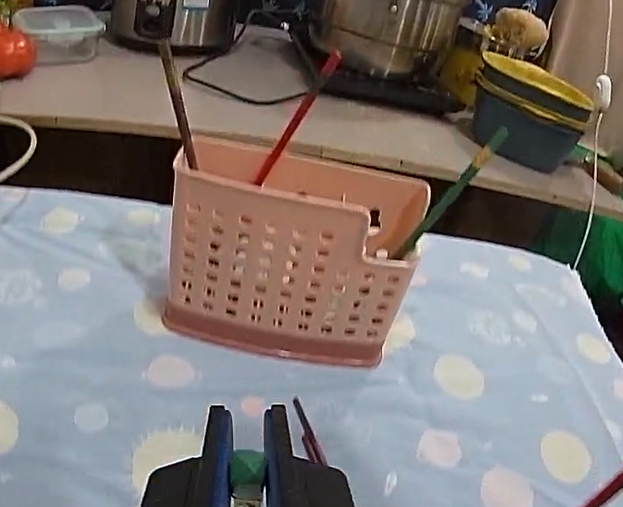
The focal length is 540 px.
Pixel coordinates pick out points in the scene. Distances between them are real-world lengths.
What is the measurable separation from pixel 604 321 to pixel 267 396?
39.40 inches

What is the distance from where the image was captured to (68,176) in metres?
0.823

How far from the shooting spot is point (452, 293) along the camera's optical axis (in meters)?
0.567

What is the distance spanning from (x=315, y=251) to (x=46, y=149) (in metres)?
0.608

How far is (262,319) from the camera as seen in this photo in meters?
0.423

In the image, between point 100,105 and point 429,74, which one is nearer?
point 100,105

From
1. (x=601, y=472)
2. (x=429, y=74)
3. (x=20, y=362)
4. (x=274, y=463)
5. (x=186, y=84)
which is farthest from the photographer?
(x=429, y=74)

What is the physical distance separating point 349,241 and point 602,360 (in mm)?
357

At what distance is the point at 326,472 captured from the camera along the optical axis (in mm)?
97

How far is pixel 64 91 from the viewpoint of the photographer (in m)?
0.722

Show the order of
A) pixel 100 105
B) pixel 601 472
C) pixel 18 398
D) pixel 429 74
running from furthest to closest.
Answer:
pixel 429 74
pixel 100 105
pixel 601 472
pixel 18 398

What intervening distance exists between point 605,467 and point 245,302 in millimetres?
349

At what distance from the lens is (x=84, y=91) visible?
73.1cm

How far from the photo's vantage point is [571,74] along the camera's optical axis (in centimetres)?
115.1

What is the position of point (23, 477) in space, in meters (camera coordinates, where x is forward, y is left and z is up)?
(0.291, 0.182, -0.144)

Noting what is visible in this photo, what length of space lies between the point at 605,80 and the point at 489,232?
1.209 ft

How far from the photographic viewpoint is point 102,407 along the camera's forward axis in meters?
0.354

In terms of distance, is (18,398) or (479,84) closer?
(18,398)

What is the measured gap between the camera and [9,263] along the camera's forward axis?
0.450m

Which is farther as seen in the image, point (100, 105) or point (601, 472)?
point (100, 105)

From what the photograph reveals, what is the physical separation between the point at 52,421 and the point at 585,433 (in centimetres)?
44.7

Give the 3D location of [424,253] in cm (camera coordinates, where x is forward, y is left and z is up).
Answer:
(62.0, -13.0, 0.0)

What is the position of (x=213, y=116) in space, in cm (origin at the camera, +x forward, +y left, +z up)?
(73.6, 13.5, 19.3)
